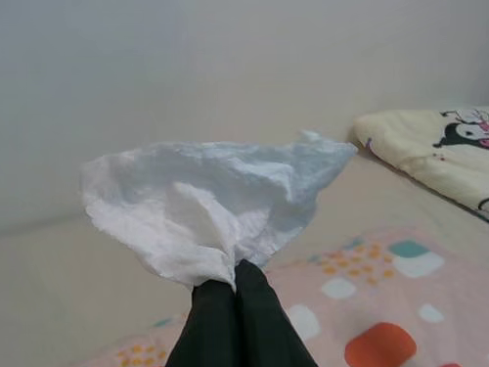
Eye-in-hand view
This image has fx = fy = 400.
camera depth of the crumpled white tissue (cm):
11
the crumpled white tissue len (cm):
7
